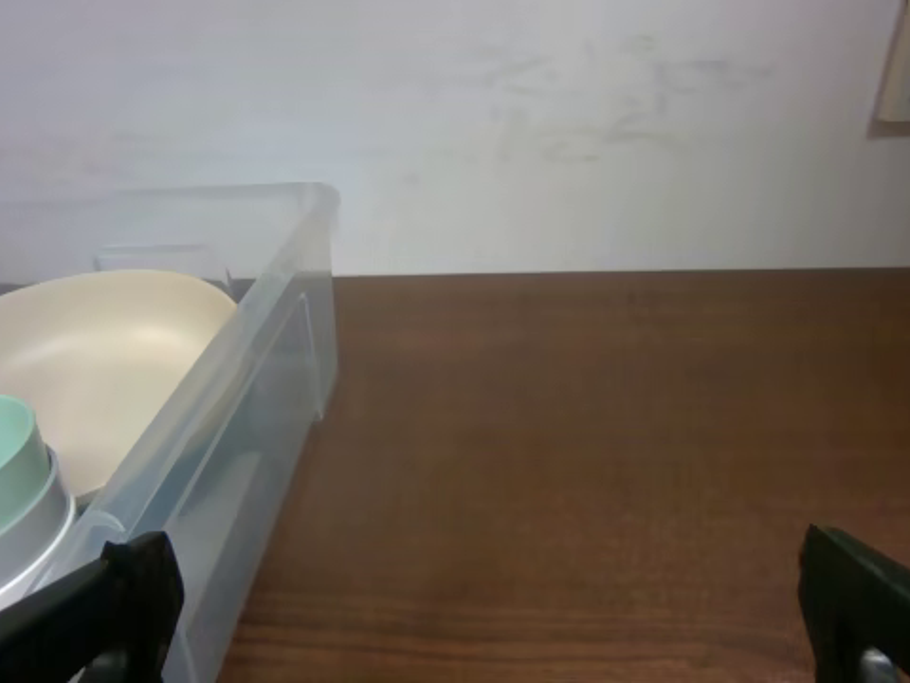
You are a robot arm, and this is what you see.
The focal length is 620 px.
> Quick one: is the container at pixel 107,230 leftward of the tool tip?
Yes.
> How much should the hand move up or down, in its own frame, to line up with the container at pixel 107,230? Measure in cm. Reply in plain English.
Shift 3.9 centimetres down.
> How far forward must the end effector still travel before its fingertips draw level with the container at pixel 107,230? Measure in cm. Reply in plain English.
About 35.2 centimetres along the axis.
